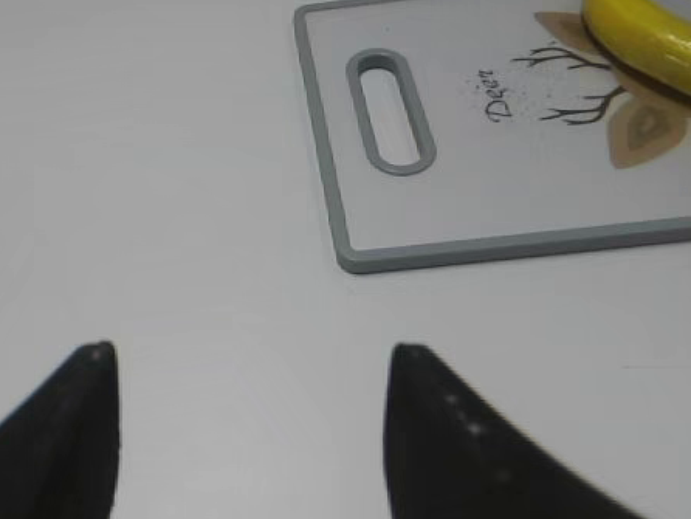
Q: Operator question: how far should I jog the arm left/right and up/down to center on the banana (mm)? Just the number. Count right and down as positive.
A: [239, -2]
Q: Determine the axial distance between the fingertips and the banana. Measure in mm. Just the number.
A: 344
